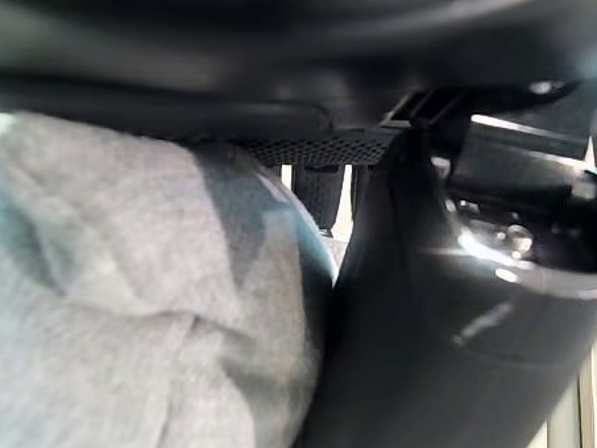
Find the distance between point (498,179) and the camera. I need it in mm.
64 millimeters
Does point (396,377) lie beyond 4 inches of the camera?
no
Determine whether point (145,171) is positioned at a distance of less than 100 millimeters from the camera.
yes
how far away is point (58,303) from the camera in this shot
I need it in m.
0.064 meters
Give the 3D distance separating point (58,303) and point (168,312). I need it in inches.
0.7 inches
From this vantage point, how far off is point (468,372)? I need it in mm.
63 millimeters
